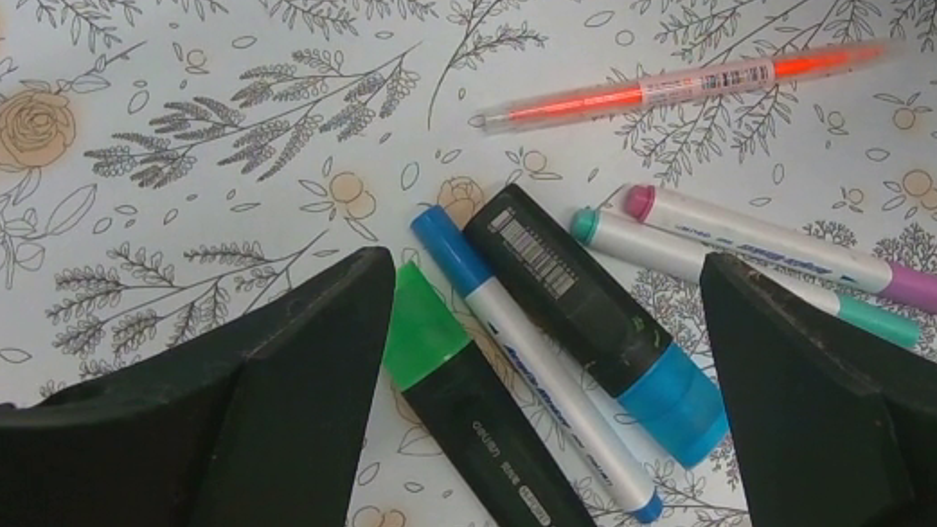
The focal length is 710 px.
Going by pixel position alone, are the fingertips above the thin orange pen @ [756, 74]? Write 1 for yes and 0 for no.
0

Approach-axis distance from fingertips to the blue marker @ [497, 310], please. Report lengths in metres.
About 0.031 metres

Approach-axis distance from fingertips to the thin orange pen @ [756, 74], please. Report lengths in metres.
About 0.103 metres

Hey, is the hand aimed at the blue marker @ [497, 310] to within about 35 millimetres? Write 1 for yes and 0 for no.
0

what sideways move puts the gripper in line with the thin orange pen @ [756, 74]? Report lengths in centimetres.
7.1 centimetres right

